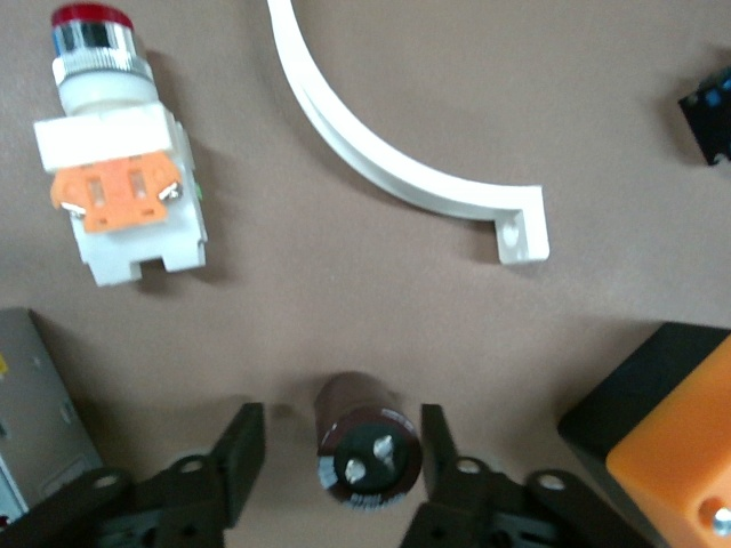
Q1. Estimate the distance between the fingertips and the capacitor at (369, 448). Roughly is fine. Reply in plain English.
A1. 2 inches from the fingertips.

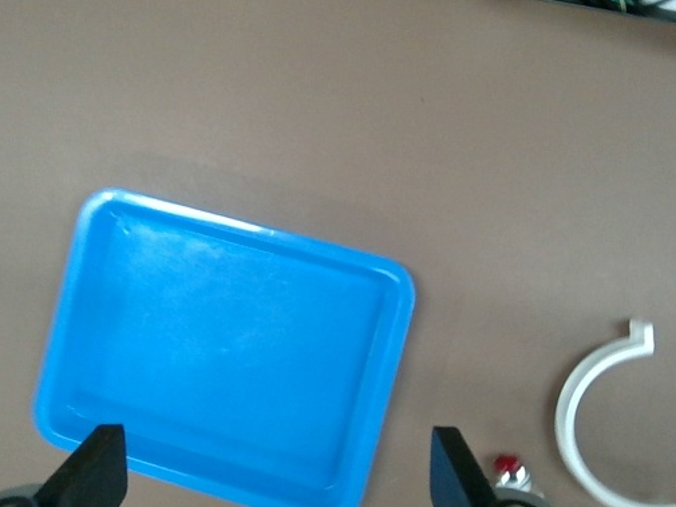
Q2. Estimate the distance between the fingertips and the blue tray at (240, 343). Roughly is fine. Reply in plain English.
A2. 14 inches from the fingertips.

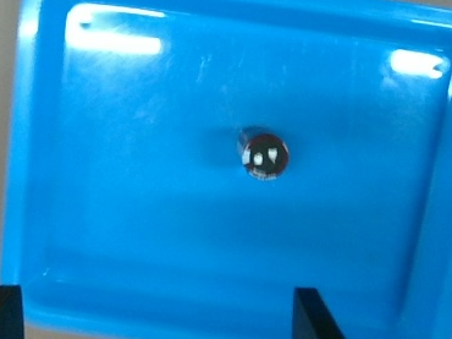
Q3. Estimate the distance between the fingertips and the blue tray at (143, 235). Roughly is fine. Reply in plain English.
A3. 8 inches from the fingertips.

